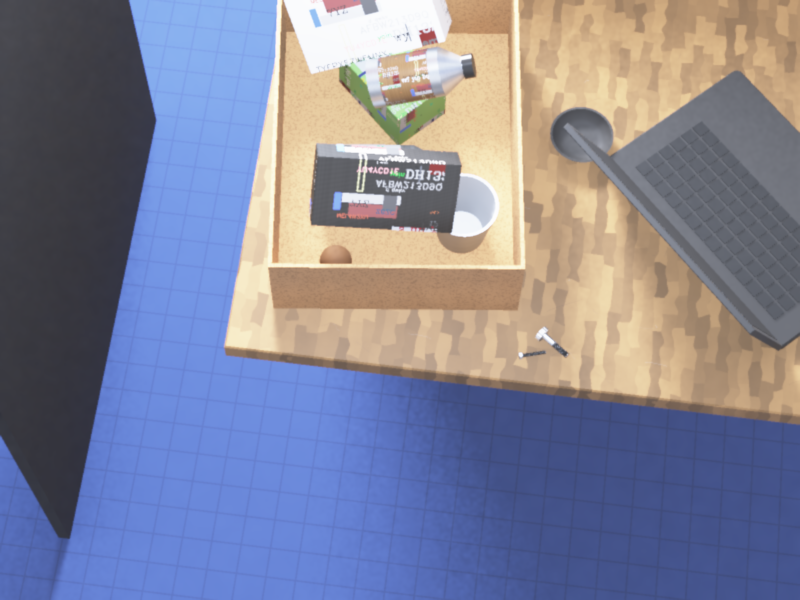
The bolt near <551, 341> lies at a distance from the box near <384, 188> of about 0.28m.
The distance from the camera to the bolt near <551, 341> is 2.18m.
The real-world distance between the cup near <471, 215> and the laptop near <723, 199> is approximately 0.32m.
